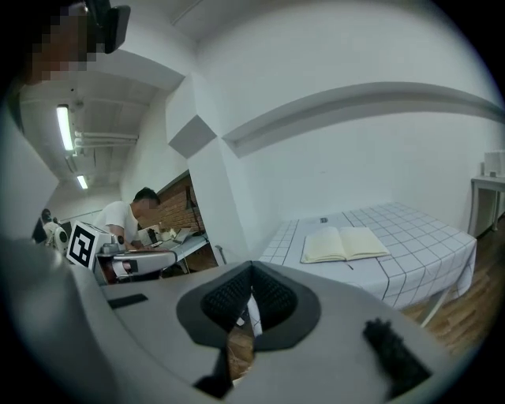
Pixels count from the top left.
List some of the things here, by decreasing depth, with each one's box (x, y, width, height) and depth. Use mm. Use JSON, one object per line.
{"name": "white side table", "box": [158, 234, 51, 40], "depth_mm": 936}
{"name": "open book", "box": [301, 226, 89, 38], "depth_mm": 391}

